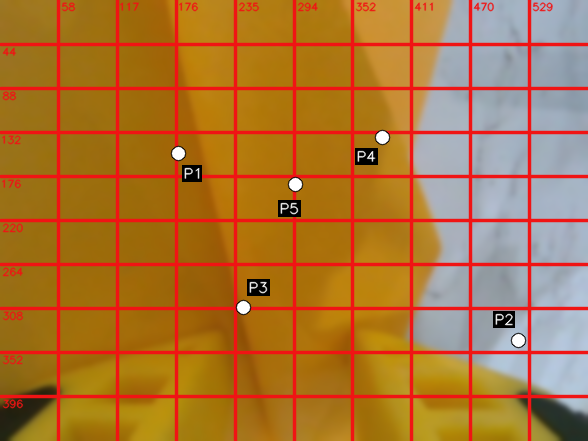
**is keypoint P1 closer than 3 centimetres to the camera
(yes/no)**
No.

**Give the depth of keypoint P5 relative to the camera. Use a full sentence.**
The estimated depth of keypoint P5 from the camera is 7.9 centimetres.

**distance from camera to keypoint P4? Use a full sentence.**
From where the picture was taken, keypoint P4 is about 8.7 centimetres away.

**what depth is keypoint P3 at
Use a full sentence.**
Keypoint P3 lies at roughly 8.9 centimetres from the camera.

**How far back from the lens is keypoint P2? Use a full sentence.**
The scene depth at keypoint P2 is 24.2 centimetres.

